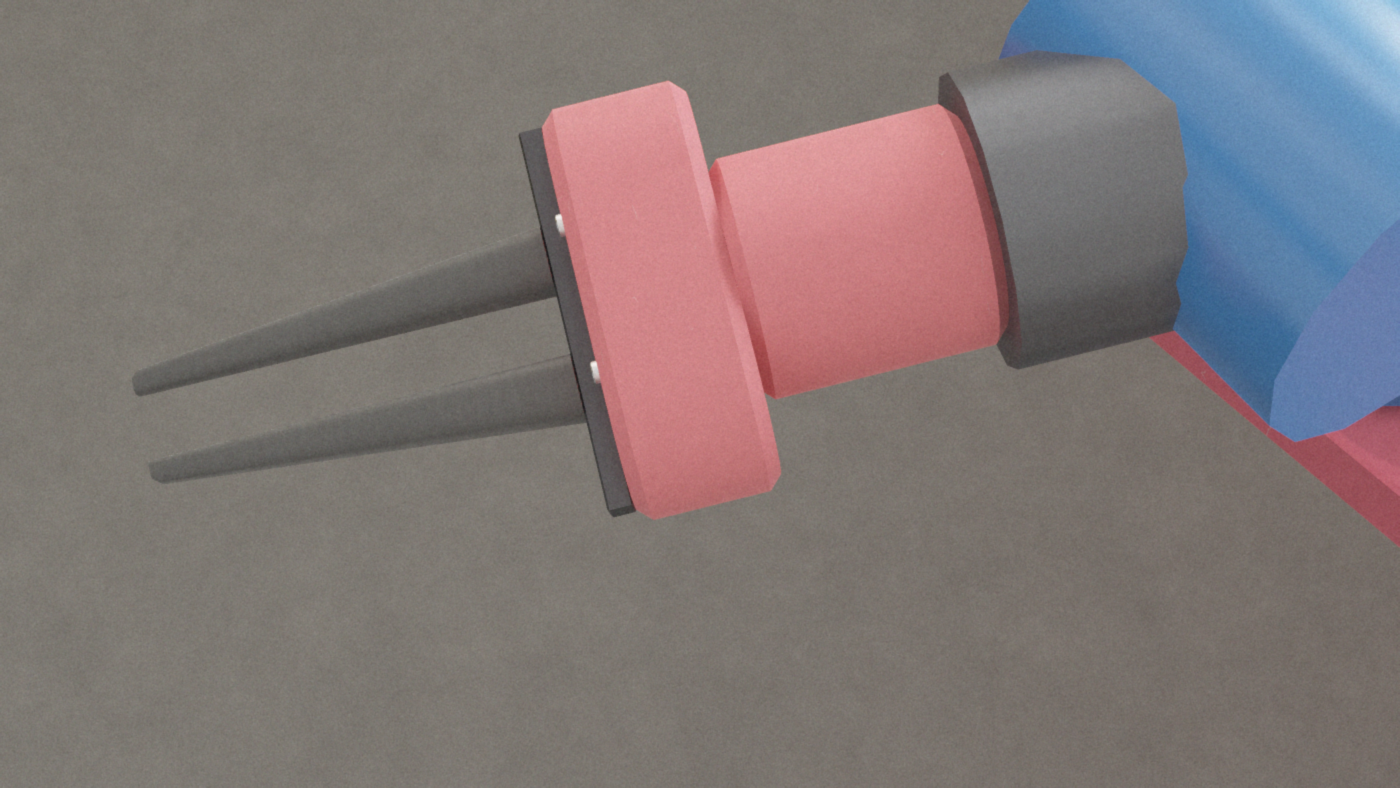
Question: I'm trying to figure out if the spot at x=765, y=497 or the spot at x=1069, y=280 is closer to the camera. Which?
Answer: spot at x=1069, y=280

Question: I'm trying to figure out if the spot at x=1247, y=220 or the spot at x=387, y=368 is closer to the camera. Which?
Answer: spot at x=1247, y=220

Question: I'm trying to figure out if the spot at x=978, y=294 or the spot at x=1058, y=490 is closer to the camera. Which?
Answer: spot at x=978, y=294

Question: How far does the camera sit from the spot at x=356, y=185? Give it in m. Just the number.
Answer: 2.00

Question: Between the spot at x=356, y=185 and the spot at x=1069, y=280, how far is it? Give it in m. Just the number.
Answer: 1.59

